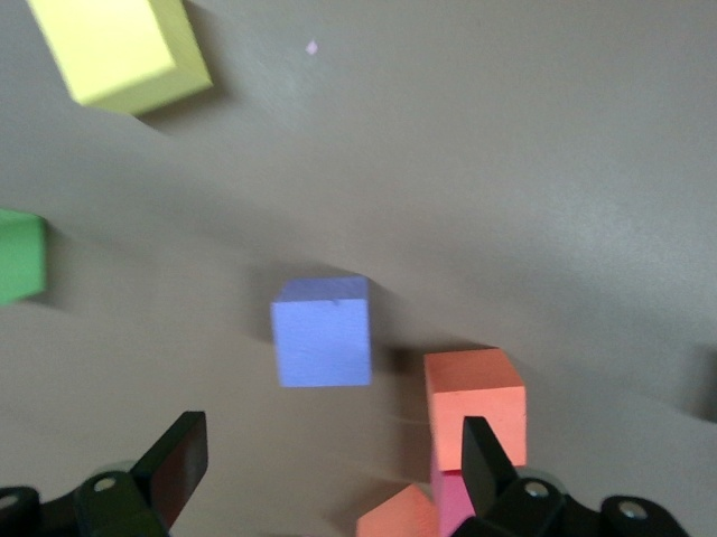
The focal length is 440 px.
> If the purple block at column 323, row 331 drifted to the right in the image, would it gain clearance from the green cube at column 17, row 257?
yes
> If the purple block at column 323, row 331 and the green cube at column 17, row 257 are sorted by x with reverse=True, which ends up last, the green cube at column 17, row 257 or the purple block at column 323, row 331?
the green cube
